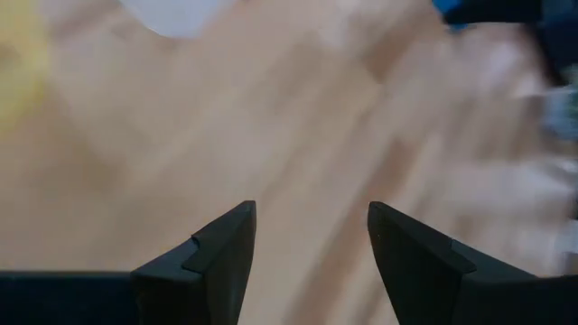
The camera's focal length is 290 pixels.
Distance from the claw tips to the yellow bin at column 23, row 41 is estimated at 18.0 cm.
